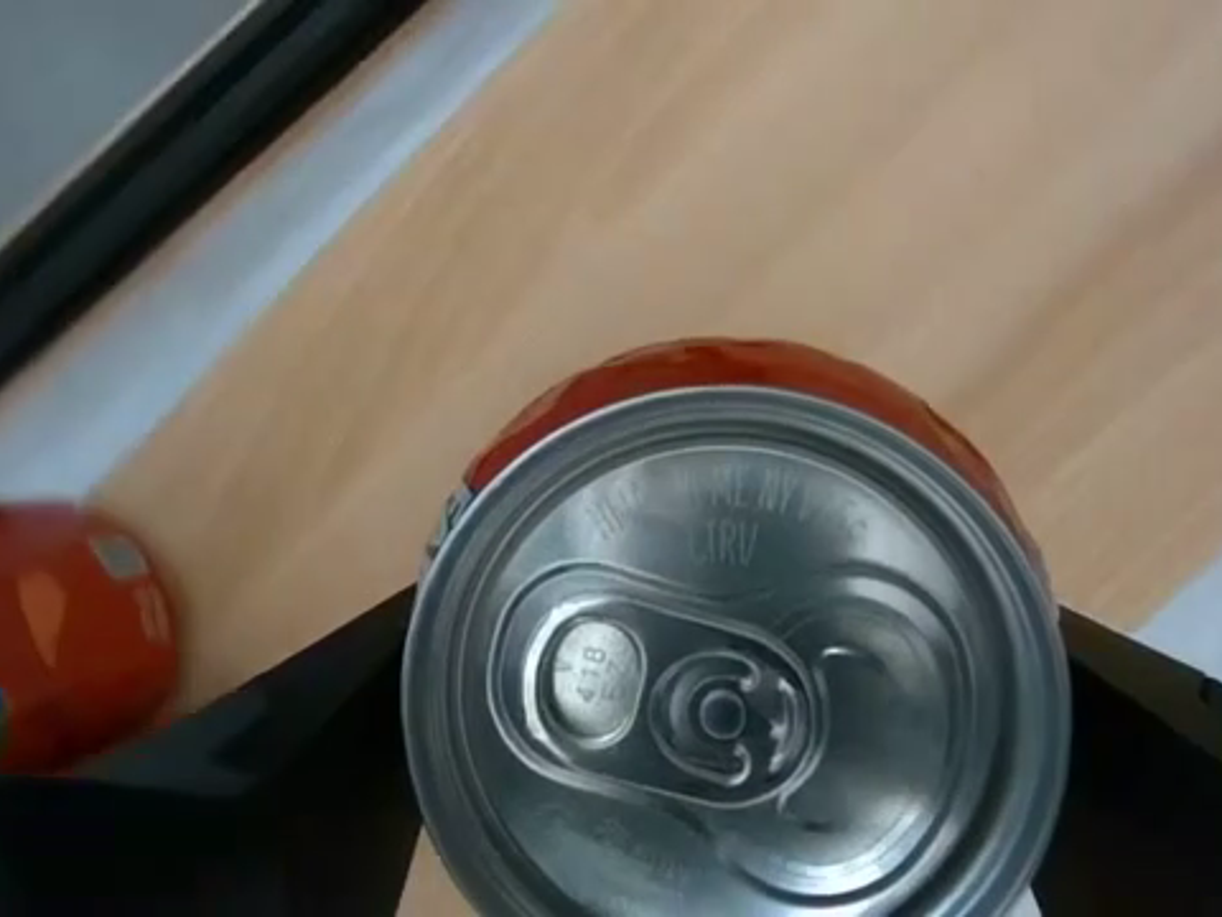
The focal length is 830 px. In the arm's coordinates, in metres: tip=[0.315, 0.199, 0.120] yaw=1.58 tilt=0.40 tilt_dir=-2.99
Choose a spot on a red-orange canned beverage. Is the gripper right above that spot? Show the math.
Red-orange canned beverage: at (737, 676)
Spot straight below the gripper: (686, 610)
Gap right in the image: about 0.004 m
Gap up in the image: about -0.002 m
Image right, in the arm's axes = (cos(yaw), sin(yaw)) = (cos(1.58), sin(1.58)) = (-0.009, 1.000)
Image up, in the arm's axes = (-sin(yaw), cos(yaw)) = (-1.000, -0.009)
Move = gap right * image right + gap up * image up = 0.004 * (-0.009, 1.000) + (-0.002) * (-1.000, -0.009) = (0.002, 0.004) m
Goal = tip + move = (0.315, 0.199) + (0.002, 0.004) = (0.317, 0.203) m
Distance to move = sqrt(0.002^2 + 0.004^2) = 0.004 m
Lined up (within 0.02 m)? 0.004 < 0.02, so yes
